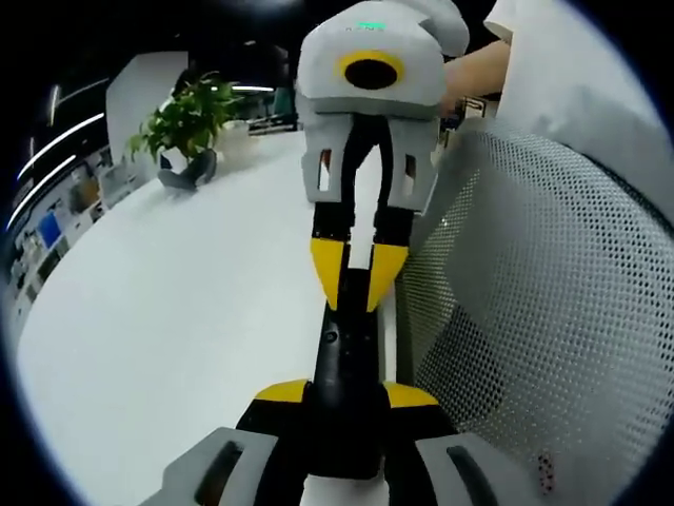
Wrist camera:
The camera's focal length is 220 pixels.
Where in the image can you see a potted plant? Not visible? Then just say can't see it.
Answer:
x=184, y=121
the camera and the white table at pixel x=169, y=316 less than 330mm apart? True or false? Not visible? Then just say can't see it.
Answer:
True
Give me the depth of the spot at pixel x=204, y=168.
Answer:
447mm
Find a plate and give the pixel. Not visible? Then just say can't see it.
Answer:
can't see it
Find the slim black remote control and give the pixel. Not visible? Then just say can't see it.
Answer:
x=345, y=353
